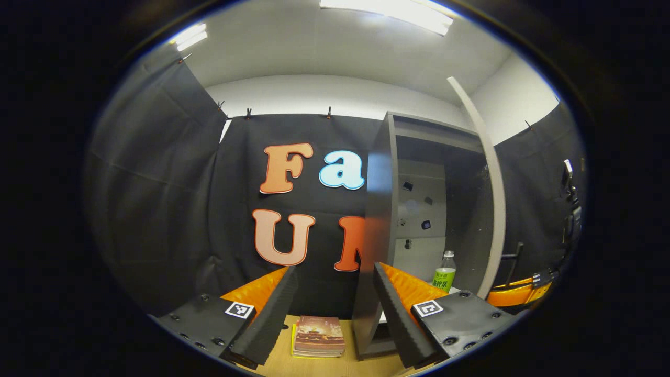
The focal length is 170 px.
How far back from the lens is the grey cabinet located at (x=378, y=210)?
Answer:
45.2 cm
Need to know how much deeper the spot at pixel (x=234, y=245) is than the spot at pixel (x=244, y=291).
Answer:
65.2 cm
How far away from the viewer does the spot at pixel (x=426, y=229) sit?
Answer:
59.7 cm
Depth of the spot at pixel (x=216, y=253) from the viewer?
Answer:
66.7 cm
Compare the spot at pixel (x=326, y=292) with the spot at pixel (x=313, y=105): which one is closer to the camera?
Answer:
the spot at pixel (x=326, y=292)
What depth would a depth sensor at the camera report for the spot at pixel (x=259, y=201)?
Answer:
78.1 cm
